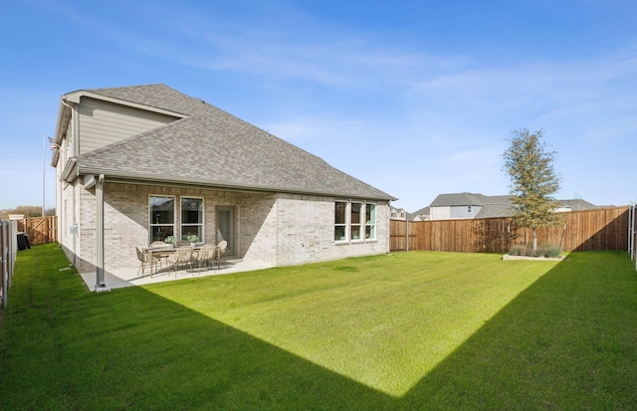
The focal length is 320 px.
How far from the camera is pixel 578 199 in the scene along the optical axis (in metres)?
47.6

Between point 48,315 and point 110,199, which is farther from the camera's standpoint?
point 110,199

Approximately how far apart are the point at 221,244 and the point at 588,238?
56.5 ft

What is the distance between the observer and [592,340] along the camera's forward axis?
180 inches

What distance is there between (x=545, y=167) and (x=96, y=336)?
17.6 meters

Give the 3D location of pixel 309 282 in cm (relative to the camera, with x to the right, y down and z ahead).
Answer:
(-28, 228, 951)

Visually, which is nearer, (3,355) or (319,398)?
(319,398)

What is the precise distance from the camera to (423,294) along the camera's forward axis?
25.5ft

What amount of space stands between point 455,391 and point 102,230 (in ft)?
29.1

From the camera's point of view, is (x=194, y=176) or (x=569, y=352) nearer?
(x=569, y=352)

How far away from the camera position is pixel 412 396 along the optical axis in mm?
3232

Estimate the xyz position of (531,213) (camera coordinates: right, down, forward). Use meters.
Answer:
(10.01, 0.37, 15.01)

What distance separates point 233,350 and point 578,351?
15.2ft

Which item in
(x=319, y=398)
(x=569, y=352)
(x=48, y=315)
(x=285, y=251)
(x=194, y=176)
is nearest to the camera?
(x=319, y=398)

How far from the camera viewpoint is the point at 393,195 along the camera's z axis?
731 inches

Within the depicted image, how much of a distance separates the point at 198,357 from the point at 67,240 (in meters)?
15.3

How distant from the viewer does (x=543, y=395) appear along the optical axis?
10.6 ft

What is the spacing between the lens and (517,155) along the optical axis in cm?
1542

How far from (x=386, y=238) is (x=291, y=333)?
1357 cm

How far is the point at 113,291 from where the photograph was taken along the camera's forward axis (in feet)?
27.1

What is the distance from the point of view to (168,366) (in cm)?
400

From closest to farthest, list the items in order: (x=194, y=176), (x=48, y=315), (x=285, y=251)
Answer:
(x=48, y=315) → (x=194, y=176) → (x=285, y=251)

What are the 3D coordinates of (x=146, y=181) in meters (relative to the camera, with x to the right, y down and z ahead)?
(-5.23, -0.73, 9.74)
